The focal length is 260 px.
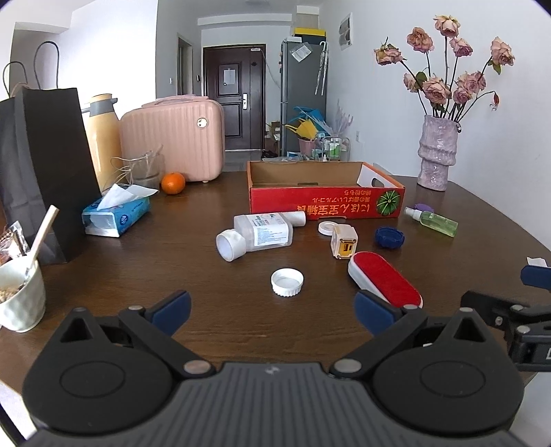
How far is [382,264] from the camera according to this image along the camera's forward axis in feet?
1.090

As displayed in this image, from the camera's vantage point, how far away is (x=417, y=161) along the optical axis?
1166 millimetres

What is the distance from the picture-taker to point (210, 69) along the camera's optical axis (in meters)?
4.114

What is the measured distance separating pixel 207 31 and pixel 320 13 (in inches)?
89.14

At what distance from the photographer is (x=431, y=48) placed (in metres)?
0.461

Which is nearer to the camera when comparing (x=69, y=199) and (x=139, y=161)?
(x=69, y=199)

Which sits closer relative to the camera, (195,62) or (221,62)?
(195,62)

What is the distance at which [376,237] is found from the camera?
426 millimetres

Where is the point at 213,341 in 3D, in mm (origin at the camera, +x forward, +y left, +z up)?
(256, 65, -122)

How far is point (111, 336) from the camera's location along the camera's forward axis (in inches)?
3.07

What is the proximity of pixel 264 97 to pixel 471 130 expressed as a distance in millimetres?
4390

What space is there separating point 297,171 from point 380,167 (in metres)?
1.160

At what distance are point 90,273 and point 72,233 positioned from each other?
0.390 ft

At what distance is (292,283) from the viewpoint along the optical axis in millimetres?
328

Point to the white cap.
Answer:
[287, 282]

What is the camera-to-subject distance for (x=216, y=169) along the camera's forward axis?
70.2cm

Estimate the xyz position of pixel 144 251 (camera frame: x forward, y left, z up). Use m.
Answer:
(0.409, 0.224, -0.038)

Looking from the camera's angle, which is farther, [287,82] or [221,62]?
[221,62]
